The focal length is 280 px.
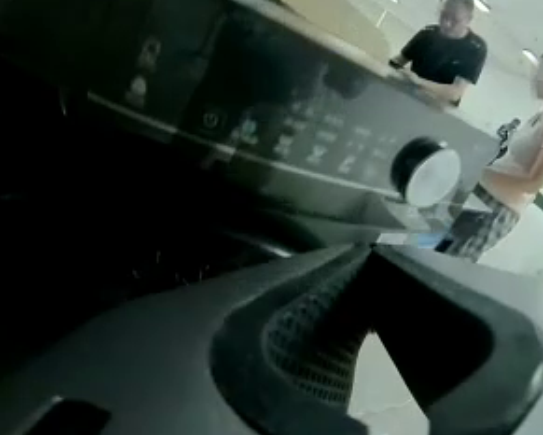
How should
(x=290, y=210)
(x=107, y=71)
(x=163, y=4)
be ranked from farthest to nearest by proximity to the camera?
(x=290, y=210)
(x=107, y=71)
(x=163, y=4)

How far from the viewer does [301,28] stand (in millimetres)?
156

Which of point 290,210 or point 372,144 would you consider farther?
point 290,210

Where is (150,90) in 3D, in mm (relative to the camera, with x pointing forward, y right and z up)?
(173, -82, 74)

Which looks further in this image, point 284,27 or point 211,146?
point 211,146

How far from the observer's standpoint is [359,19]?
31.95 inches

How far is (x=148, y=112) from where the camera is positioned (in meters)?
0.182

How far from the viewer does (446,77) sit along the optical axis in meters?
1.120

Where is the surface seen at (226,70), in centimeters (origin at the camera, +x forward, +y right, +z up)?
(16.7, -3.3, 8.9)

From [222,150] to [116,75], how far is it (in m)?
0.086

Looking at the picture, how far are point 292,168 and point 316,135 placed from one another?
3.3 cm

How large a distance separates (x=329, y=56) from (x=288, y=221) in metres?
0.140

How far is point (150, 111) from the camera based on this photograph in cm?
18.1

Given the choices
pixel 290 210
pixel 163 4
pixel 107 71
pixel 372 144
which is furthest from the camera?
pixel 290 210

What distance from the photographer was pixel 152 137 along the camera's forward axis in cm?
19.3

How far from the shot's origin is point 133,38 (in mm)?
152

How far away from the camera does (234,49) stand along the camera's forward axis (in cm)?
15.9

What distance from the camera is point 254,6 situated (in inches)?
5.70

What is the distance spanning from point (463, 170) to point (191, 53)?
0.279 m

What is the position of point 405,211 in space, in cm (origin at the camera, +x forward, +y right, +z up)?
(27.1, 13.4, 0.0)

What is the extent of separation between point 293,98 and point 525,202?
1.206 meters

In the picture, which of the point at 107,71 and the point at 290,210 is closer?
the point at 107,71

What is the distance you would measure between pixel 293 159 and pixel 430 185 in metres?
0.130
